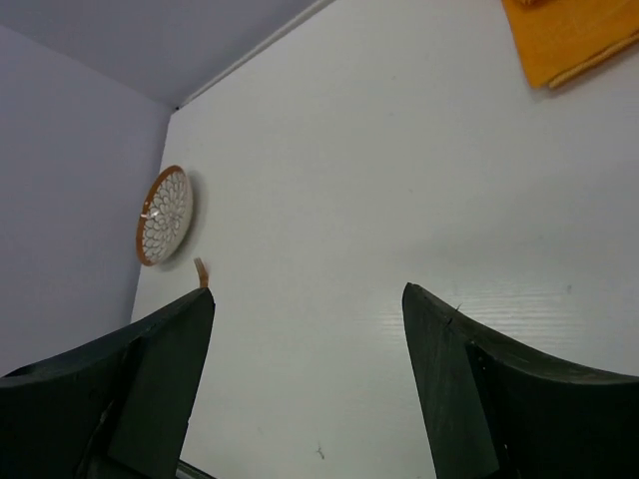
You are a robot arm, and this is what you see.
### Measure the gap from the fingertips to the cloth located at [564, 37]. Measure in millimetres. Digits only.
339

